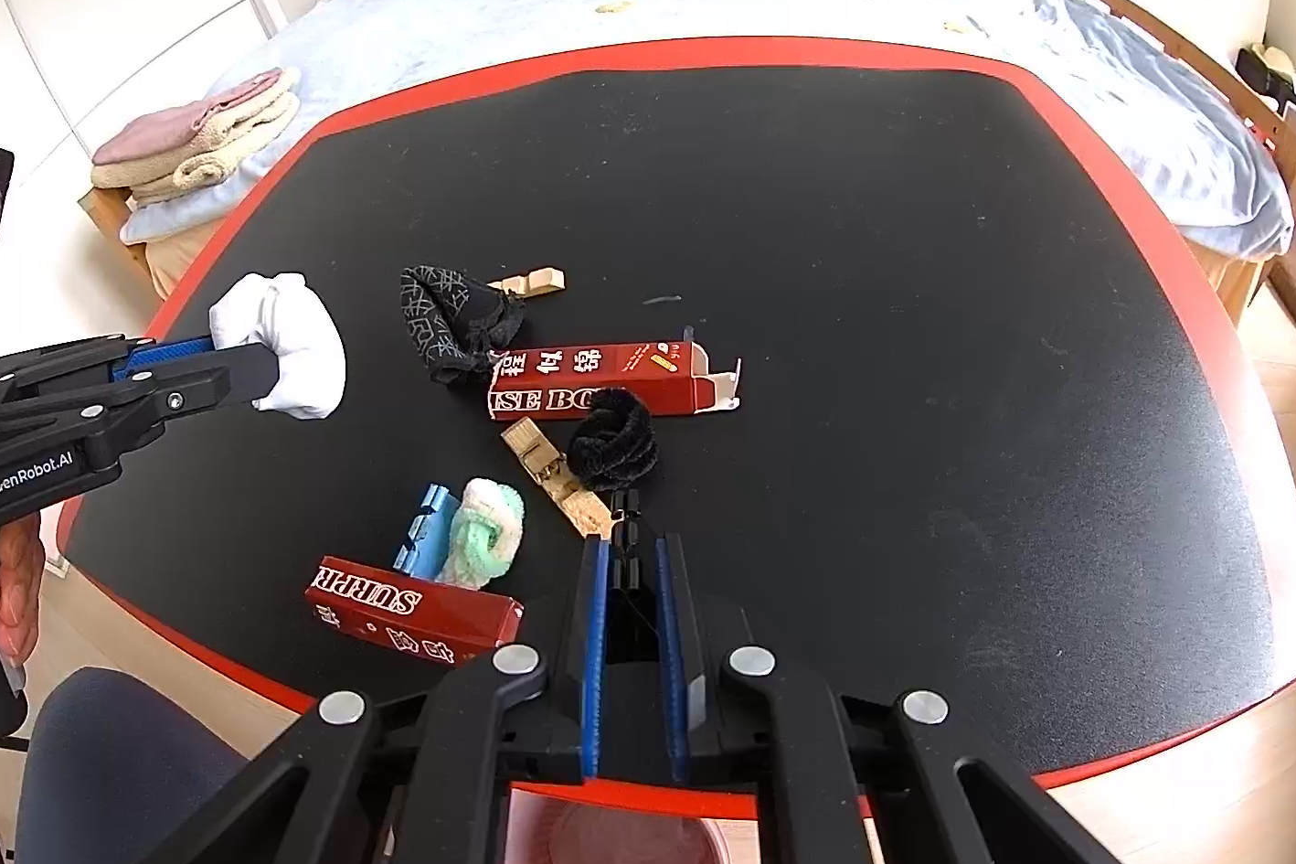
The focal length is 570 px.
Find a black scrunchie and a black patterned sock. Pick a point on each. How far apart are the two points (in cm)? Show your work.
Black scrunchie: at (612, 443), depth: about 17.2 cm
Black patterned sock: at (443, 320), depth: about 19.0 cm
Difference across the image: about 7.3 cm
Depth difference = 19.0 - 17.2 = 1.8 cm
Straight-line distance = sqrt(difference across the image^2 + depth difference^2) = sqrt(7.3^2 + 1.8^2) = 7.5 cm
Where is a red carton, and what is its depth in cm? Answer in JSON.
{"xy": [608, 379], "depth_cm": 19.4}
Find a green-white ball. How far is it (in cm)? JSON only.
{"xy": [489, 530], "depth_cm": 16.8}
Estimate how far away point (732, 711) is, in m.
0.069
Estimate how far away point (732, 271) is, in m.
0.233
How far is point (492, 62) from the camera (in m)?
0.637
